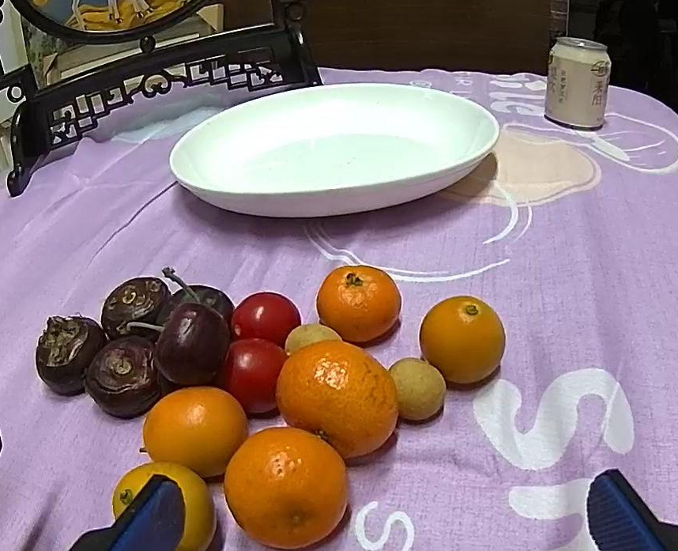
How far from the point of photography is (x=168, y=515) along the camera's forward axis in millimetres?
99

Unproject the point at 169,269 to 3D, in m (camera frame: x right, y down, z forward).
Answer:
(-0.097, -0.005, 0.268)

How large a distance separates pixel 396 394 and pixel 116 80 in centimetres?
53.4

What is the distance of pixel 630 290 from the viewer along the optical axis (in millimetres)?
230

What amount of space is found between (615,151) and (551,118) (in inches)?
3.66

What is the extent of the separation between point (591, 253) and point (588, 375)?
10.0 cm

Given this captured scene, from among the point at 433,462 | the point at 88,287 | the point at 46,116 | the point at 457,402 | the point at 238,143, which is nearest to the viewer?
the point at 433,462

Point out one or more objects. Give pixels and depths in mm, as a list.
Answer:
- empty white plate (335, 149): 404 mm
- can (579, 83): 411 mm
- tablecloth (672, 336): 200 mm

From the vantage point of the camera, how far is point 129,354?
0.209m

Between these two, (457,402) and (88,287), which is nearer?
(457,402)

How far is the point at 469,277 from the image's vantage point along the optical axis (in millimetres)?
256

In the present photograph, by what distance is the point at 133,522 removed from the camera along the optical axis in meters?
0.084

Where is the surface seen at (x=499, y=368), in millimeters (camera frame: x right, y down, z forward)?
(70, 40, 202)

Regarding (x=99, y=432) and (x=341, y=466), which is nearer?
(x=341, y=466)

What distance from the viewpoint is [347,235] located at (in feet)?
0.989

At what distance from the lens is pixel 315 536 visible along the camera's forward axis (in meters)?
0.137

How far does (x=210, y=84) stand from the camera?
55.1cm

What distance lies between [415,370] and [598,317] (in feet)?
0.349
